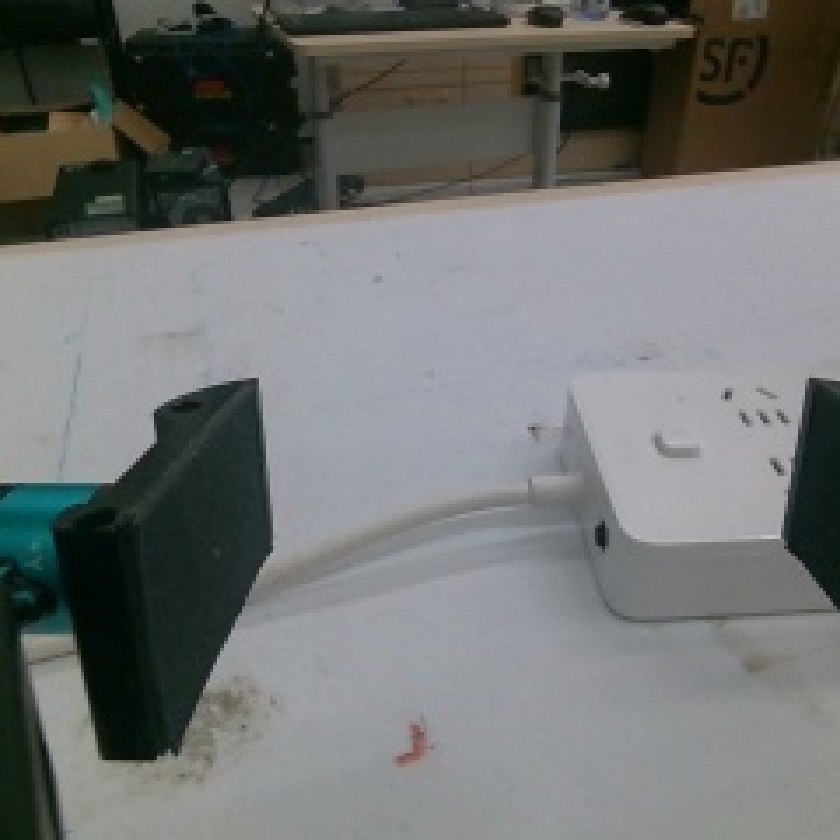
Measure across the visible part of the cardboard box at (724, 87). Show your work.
Actual size ≈ 60.2 cm
Edge pixels: (652, 87), (831, 87)
Size in the image = 831 - 652 = 179 px
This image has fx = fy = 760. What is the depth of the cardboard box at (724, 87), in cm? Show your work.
Distance from the camera = focal length · actual size / size in the image = 760 · 60.2 / 179 = 255.6 cm
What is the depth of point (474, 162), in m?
2.212
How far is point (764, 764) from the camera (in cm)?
17.9
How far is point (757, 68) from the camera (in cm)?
244.3
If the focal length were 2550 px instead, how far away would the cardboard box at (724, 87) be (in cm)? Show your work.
Distance from the camera = focal length · actual size / size in the image = 2550 · 60.2 / 179 = 857.6 cm
